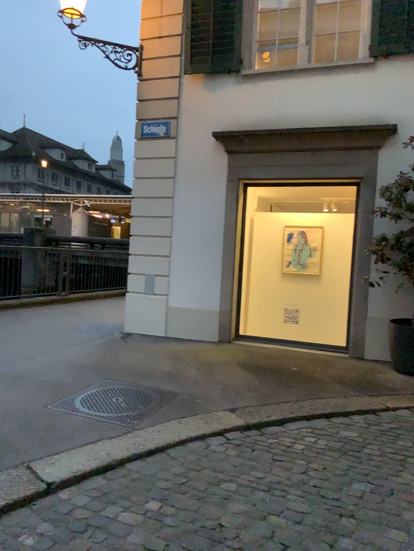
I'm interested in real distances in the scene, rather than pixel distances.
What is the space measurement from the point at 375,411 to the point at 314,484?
58.3 inches

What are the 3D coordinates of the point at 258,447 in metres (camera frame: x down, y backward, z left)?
(1.20, -3.07, -0.35)

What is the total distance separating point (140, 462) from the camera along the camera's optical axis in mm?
2816

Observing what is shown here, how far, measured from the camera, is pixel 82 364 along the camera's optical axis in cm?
468

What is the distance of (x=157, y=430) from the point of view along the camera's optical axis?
128 inches

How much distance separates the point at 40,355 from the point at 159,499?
2.87 metres

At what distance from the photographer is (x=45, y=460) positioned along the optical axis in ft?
9.06

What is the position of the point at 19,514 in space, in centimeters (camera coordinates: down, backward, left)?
(124, -231, 94)

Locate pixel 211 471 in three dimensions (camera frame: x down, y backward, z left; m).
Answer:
(1.21, -2.73, -0.03)

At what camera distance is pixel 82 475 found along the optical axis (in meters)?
2.64

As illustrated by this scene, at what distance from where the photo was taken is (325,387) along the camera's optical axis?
4.34 m

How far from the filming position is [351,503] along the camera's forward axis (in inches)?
95.0

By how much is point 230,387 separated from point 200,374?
1.51 ft

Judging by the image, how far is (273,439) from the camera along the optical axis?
3211 mm

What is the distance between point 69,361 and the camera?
15.5ft
